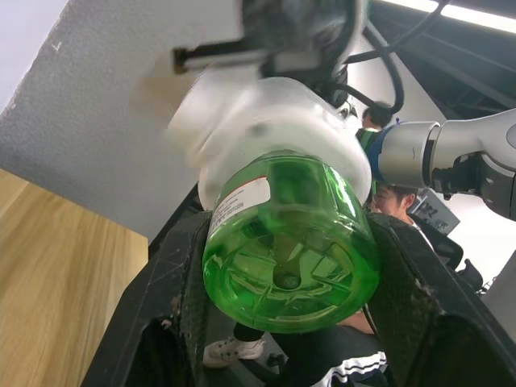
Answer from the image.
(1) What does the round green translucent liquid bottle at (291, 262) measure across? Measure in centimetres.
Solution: 4.0 centimetres
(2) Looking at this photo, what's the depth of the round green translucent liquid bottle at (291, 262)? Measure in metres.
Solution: 0.076 metres
